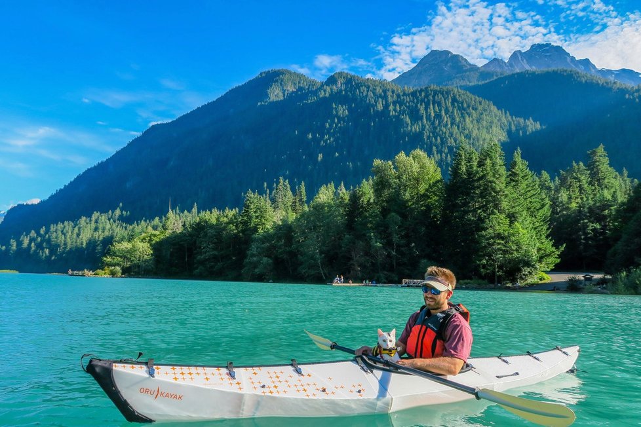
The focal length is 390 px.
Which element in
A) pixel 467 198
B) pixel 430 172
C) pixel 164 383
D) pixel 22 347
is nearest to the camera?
pixel 164 383

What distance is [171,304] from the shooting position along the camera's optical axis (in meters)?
27.5

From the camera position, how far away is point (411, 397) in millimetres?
7074

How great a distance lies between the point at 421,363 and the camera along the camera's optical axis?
6.55 m

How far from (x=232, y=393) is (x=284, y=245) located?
65339mm

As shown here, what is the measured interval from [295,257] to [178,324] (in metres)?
53.2

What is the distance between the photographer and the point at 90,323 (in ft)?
59.7

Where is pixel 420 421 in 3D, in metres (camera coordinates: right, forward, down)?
(1.78, 6.98, 3.70)

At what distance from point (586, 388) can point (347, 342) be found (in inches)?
287

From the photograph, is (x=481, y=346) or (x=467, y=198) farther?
(x=467, y=198)

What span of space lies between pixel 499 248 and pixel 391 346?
42.0 m

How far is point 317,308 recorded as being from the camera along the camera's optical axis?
25.2 m

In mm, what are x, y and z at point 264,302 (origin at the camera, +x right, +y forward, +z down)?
(-4135, 28938, 6602)

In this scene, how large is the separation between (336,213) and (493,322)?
45.5 meters

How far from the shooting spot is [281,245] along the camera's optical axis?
71250mm

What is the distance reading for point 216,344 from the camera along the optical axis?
13594 millimetres

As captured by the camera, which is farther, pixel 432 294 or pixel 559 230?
pixel 559 230

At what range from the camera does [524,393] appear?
334 inches

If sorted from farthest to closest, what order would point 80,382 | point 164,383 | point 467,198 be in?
point 467,198
point 80,382
point 164,383

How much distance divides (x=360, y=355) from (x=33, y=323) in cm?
1796

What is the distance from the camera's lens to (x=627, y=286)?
3369 cm

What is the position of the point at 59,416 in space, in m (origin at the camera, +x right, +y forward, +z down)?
(-4.76, 7.15, 3.71)

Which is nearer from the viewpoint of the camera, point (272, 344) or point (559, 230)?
point (272, 344)
